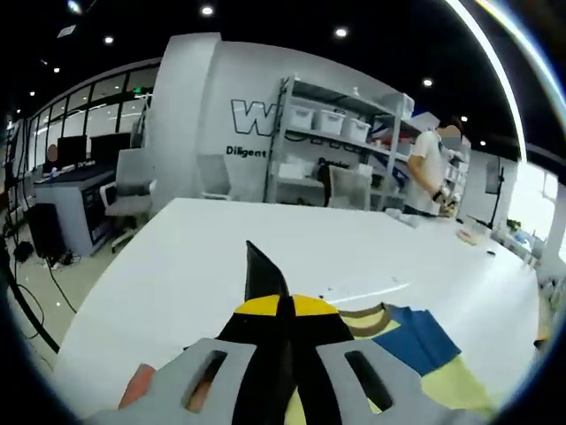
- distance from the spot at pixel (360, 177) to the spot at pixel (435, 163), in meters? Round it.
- Roughly 0.65 m
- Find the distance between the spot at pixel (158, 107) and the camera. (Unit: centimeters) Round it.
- Roughly 158 cm
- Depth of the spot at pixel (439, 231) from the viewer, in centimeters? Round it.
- Roughly 87 cm
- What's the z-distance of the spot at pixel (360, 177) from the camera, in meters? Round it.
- Roughly 1.29 m
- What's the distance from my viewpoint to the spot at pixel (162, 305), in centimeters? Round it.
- Roughly 24 cm
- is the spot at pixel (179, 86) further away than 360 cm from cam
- No
